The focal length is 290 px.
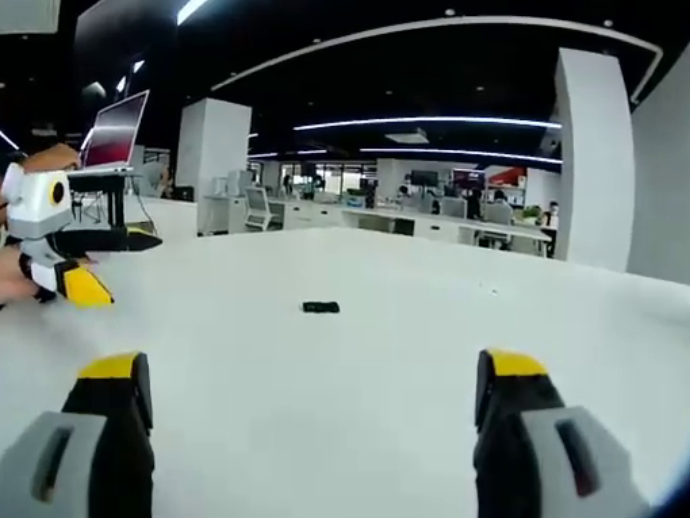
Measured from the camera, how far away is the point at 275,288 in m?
0.40

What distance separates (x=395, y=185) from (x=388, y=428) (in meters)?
4.99

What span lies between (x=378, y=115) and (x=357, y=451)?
204.82 inches

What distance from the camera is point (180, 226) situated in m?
1.97

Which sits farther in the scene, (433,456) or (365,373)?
(365,373)

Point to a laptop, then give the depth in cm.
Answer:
(114, 134), 60.9 cm

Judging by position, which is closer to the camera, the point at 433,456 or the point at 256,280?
the point at 433,456

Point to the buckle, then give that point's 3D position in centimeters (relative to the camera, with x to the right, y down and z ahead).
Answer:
(319,307), at (-2.9, 5.8, 33.7)

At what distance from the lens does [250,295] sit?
0.36 metres

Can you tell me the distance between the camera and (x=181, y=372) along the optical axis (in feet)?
0.60

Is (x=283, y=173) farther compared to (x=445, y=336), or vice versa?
(x=283, y=173)

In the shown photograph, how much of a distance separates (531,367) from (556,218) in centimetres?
527.5

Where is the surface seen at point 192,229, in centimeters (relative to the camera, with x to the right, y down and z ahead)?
(-121.1, -22.5, 205.3)

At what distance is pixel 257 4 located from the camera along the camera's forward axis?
187.4cm

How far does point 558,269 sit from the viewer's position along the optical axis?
2.134ft

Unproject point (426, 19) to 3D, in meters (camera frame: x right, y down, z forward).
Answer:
(0.885, -2.263, 1.963)

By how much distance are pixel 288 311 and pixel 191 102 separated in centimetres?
574.0

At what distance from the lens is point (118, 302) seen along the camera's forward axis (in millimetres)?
264

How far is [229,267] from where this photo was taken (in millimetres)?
475
